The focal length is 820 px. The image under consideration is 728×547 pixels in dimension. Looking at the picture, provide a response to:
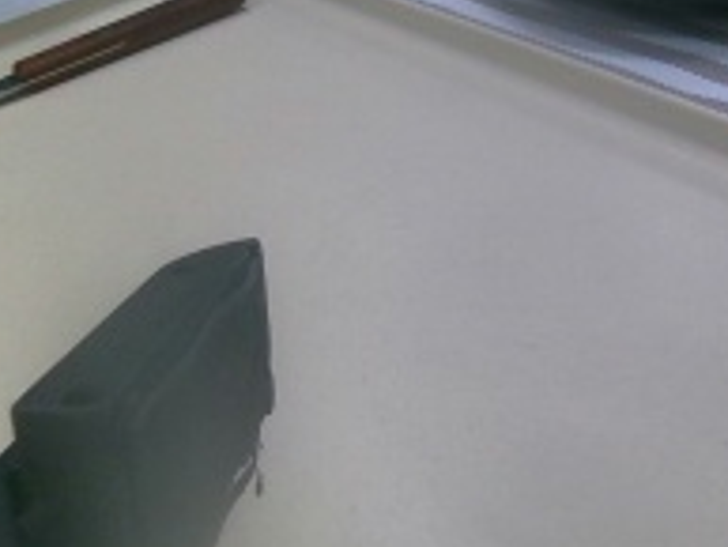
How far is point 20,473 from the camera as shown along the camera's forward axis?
0.071 m

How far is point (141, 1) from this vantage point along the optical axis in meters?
0.392

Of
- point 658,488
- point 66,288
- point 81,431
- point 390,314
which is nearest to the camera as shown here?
point 81,431

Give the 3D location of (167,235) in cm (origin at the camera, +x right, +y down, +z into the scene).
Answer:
(-5.5, -1.1, 24.8)

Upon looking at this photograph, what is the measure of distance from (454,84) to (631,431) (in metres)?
0.157

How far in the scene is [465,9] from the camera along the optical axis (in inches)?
13.11

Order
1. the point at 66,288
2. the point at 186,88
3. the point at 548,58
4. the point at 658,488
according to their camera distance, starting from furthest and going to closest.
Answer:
the point at 186,88 > the point at 548,58 > the point at 66,288 > the point at 658,488

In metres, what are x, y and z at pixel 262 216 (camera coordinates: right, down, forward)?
(-0.028, -0.017, 0.245)

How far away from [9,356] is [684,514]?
0.165m

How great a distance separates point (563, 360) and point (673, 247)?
4.7cm

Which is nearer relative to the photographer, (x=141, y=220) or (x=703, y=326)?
(x=703, y=326)

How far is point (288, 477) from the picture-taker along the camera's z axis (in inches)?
6.82

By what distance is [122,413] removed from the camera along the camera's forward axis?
0.226ft

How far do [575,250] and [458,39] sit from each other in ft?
0.402

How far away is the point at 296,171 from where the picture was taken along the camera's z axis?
0.260m

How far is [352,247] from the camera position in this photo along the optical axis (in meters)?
0.226

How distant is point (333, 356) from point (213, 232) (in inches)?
2.66

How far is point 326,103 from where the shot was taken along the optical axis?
0.947ft

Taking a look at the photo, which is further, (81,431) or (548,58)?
(548,58)

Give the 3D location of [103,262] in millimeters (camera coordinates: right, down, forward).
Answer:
(-71, -4, 243)

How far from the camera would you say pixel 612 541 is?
14.5 centimetres

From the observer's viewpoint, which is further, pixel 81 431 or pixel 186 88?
pixel 186 88

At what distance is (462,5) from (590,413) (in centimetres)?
22.2
